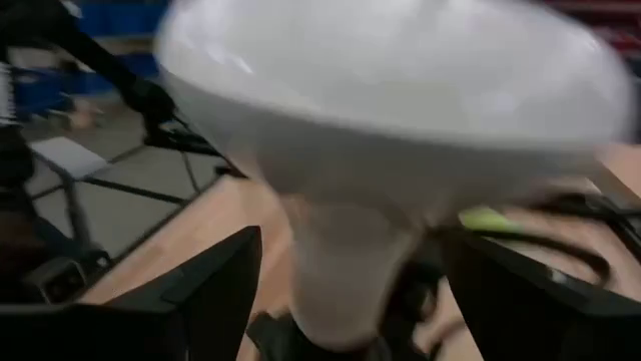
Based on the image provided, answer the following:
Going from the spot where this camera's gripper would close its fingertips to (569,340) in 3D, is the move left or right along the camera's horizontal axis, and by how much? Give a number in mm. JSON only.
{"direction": "right", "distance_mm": 34}

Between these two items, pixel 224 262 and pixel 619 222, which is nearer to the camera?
pixel 224 262

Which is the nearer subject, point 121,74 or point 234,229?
point 234,229

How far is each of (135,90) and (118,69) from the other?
0.06 metres

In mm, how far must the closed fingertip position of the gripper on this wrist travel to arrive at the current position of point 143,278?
417

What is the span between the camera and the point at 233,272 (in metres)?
0.08

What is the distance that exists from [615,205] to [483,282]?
28.76 inches

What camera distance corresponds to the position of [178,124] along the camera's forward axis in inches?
31.86

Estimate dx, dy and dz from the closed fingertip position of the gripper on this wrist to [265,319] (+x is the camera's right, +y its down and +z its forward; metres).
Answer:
(-0.060, 0.102, 0.173)

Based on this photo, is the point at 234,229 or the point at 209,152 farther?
the point at 209,152

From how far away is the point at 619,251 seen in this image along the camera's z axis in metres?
0.51

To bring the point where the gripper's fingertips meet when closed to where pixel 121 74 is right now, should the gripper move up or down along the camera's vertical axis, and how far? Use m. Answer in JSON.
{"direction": "up", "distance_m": 0.226}

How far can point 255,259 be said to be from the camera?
0.316ft

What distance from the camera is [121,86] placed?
2.102ft

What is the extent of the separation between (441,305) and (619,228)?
39.3cm

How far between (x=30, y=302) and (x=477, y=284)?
18.44 inches

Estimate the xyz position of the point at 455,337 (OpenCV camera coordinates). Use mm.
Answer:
(151, 176, 365)

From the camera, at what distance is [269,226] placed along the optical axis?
536 mm

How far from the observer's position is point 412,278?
0.747 feet

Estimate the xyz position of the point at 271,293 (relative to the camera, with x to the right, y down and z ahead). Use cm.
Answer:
(-6.4, 14.2, 41.4)

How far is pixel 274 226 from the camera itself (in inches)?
21.12

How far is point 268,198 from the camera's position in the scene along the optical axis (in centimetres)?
61.0

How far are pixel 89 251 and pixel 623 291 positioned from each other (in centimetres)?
71.1

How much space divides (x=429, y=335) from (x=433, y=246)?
17.7 cm

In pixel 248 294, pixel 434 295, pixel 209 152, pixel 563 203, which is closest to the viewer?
pixel 248 294

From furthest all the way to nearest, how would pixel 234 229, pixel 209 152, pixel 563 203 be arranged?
pixel 209 152, pixel 563 203, pixel 234 229

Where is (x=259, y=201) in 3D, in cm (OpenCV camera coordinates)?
(-11.5, 3.6, 60.2)
